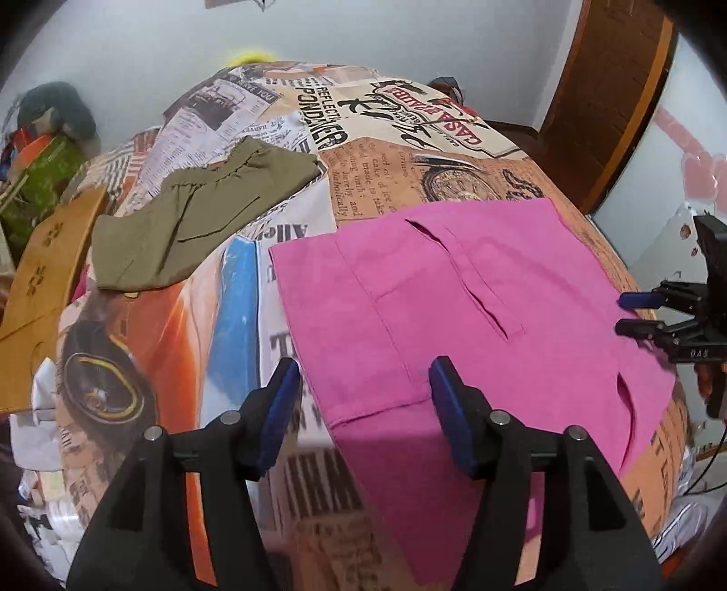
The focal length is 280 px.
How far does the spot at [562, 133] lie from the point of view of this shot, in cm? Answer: Roughly 148.0 centimetres.
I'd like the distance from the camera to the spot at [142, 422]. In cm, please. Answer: Roughly 16.3 centimetres from the viewpoint.
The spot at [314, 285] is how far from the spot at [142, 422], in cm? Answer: About 20.0 centimetres, straight-line.
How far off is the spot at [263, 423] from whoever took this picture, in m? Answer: The camera is 0.075 metres from the spot at [263, 423].
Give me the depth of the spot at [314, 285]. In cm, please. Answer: Somewhere near 14.8 centimetres.
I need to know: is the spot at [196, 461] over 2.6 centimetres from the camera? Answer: yes
